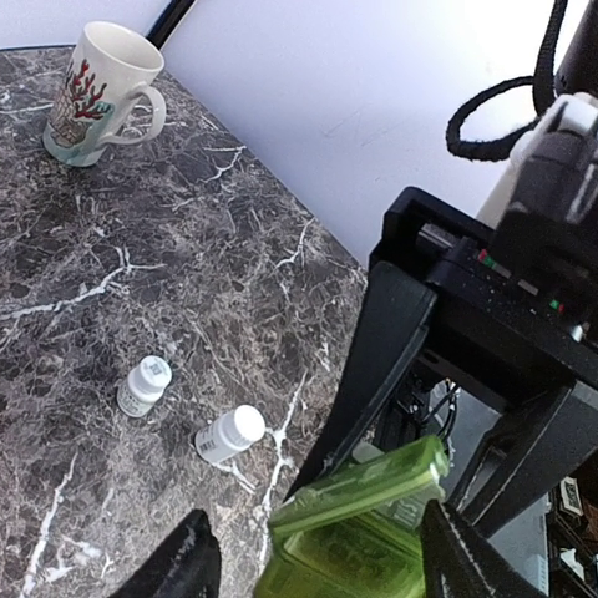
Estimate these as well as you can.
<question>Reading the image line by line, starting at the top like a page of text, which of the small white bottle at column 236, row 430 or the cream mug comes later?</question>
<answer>The small white bottle</answer>
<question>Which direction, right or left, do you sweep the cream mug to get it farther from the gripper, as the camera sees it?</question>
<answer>Left</answer>
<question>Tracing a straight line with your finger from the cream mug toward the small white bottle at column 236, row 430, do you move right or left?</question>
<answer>Right</answer>
